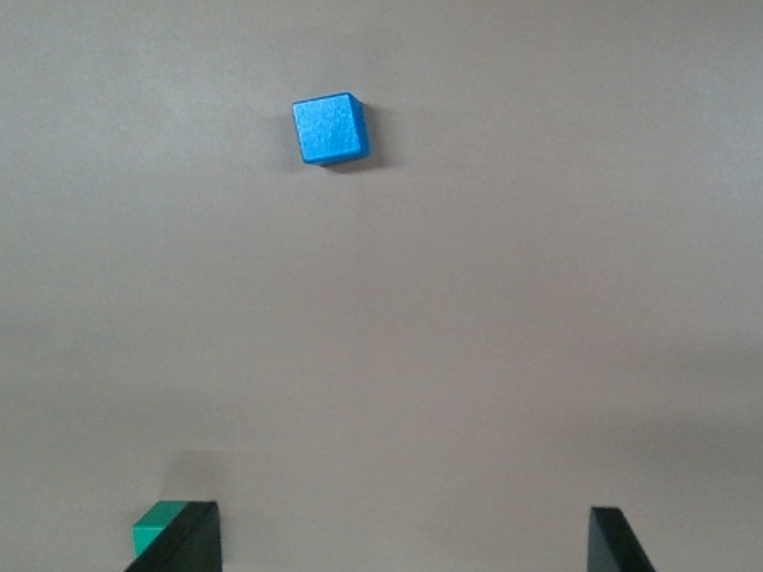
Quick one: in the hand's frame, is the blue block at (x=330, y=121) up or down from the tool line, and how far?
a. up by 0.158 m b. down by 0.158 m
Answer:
a.
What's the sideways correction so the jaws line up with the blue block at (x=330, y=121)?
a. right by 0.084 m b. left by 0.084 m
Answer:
b.
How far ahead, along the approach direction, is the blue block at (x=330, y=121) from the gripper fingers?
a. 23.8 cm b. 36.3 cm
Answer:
b.
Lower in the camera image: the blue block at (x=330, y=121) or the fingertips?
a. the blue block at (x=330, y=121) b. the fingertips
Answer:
b.
